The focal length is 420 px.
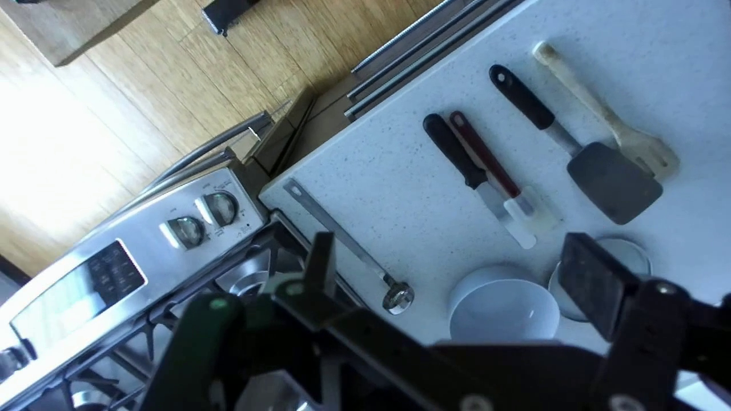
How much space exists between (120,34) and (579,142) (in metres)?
1.56

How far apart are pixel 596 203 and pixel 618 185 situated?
0.04 metres

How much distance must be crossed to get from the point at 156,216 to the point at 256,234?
162 millimetres

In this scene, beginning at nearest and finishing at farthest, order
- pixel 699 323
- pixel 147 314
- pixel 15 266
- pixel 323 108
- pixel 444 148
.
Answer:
1. pixel 699 323
2. pixel 444 148
3. pixel 147 314
4. pixel 323 108
5. pixel 15 266

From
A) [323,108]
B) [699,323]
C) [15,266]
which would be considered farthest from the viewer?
[15,266]

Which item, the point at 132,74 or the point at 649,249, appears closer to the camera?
the point at 649,249

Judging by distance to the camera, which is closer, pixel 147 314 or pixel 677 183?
pixel 677 183

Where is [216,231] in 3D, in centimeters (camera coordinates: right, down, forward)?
(-23.6, 3.8, 64.8)

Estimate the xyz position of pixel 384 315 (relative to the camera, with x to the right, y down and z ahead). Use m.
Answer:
(0.027, 0.192, 0.744)

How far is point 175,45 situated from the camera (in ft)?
4.91

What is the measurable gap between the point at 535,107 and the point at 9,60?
6.096ft

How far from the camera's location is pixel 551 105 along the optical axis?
0.59 m

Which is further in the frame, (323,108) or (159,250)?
(323,108)

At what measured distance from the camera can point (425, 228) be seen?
2.193 ft

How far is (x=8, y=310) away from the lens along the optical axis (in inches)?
30.20

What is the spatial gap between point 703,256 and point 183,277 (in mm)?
858

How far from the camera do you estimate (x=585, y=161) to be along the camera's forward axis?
0.61 m

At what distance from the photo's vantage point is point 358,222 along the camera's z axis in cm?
66.2

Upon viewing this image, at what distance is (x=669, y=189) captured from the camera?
0.64 metres

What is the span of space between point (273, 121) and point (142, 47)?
0.77 metres

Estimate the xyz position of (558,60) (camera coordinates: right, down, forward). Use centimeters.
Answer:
(25.0, -19.3, 55.1)

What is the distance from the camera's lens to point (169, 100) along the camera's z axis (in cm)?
158.8

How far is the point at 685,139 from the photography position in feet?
2.00
